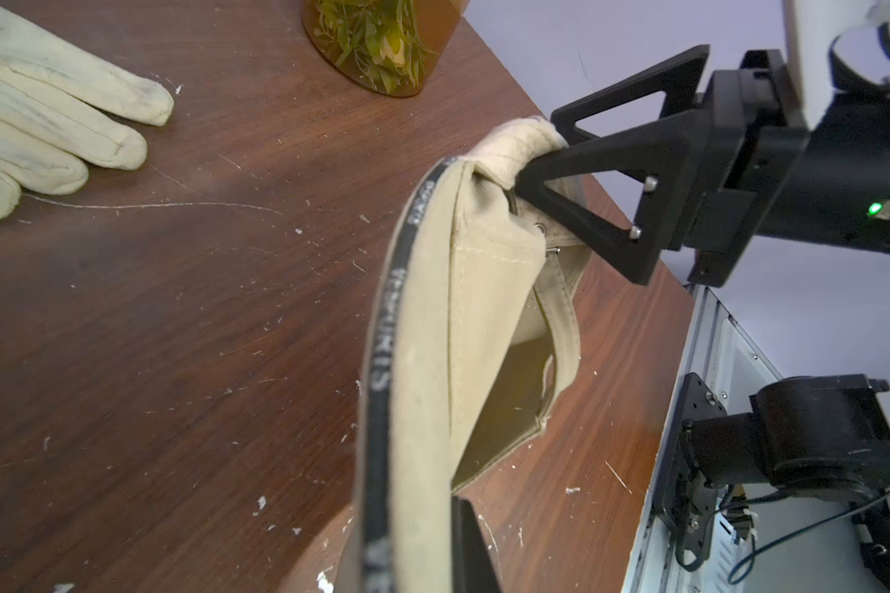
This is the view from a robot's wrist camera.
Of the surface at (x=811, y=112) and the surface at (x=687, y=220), the surface at (x=811, y=112) is higher.
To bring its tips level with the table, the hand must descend 14 cm.
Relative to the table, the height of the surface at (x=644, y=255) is 16 cm.
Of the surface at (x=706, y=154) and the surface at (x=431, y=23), the surface at (x=706, y=154) is higher.
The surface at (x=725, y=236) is 19 cm above the table.
